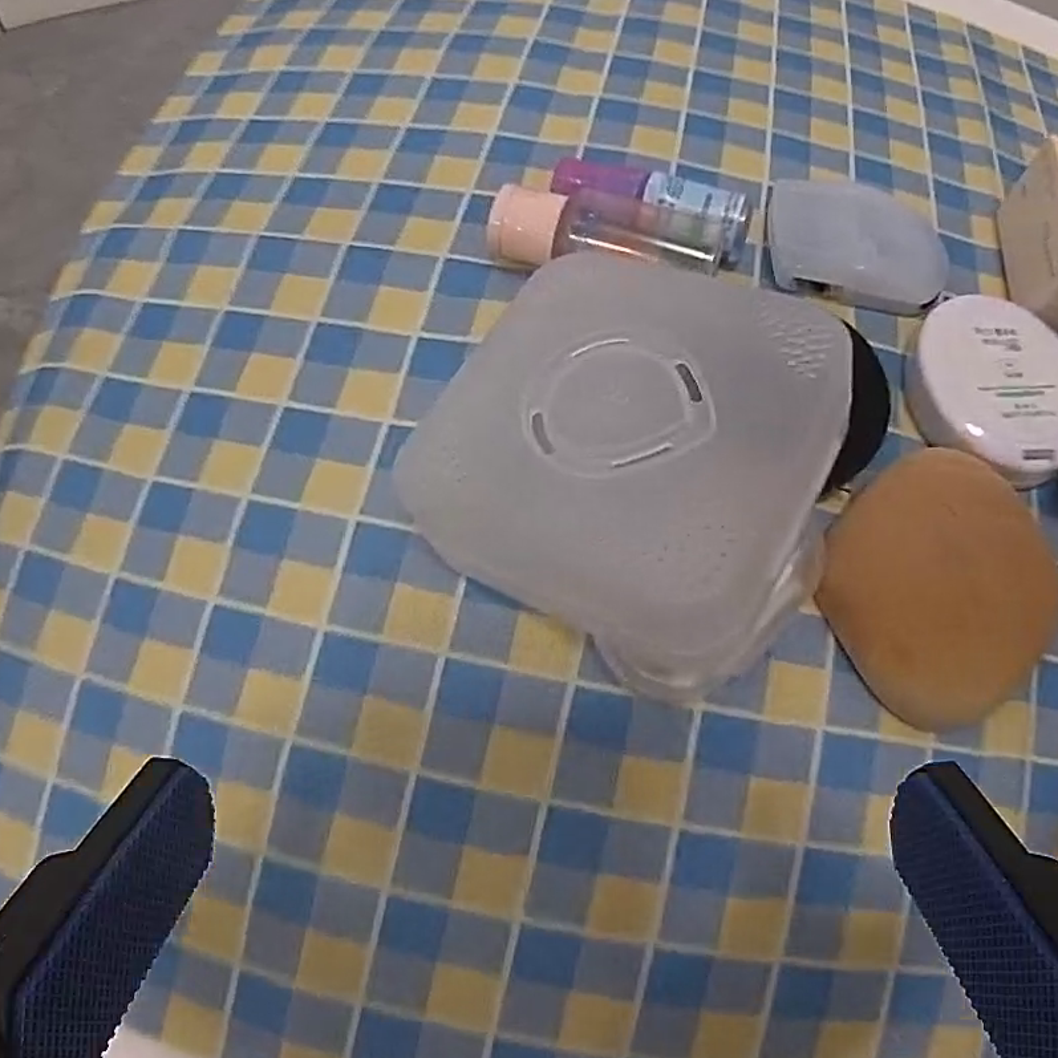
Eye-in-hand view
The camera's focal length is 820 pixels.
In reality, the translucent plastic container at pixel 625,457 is nine centimetres wide.
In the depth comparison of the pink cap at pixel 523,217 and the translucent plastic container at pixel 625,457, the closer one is the translucent plastic container.
